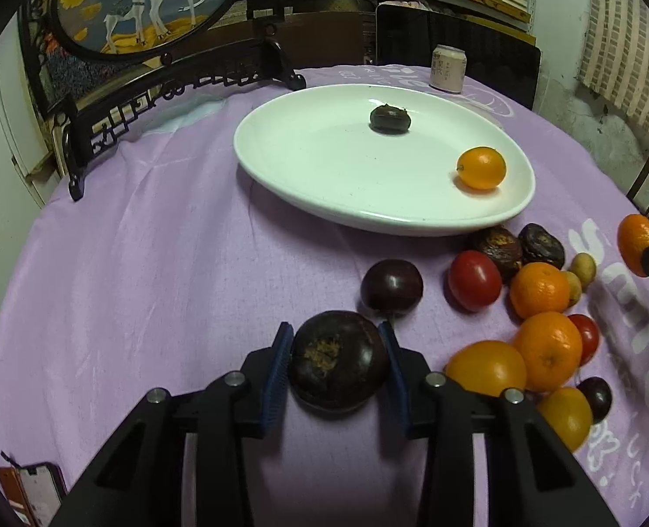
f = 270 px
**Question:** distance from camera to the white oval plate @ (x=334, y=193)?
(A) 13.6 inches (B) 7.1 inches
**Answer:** (B)

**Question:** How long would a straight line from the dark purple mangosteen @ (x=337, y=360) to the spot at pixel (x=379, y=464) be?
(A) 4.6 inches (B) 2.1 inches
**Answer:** (B)

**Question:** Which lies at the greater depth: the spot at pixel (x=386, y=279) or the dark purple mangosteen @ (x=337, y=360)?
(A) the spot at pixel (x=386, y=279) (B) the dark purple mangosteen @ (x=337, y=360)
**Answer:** (A)

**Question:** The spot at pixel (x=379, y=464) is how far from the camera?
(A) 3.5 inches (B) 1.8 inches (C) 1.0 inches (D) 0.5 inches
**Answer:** (A)

